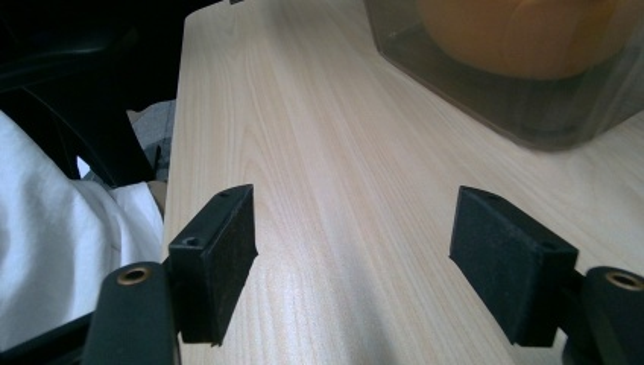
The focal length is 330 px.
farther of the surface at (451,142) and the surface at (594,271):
The surface at (451,142).
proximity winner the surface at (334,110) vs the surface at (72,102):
The surface at (334,110).
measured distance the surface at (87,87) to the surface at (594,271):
51 cm.
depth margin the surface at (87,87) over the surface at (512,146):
22 cm.
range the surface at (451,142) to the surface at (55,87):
46 cm.
